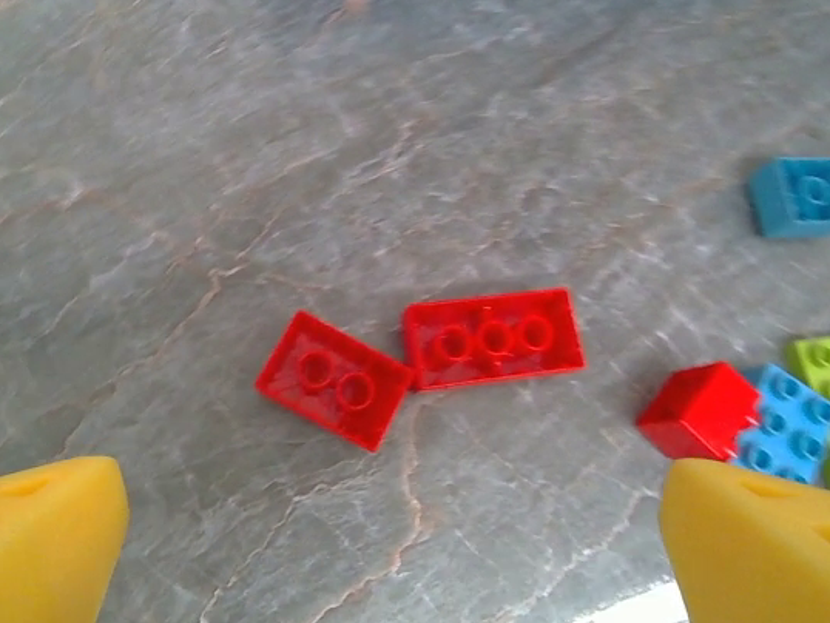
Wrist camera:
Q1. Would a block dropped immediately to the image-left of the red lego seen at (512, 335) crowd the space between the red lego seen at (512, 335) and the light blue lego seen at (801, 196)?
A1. No

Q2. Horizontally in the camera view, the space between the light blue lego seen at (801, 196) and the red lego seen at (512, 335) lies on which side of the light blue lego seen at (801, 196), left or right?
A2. Left

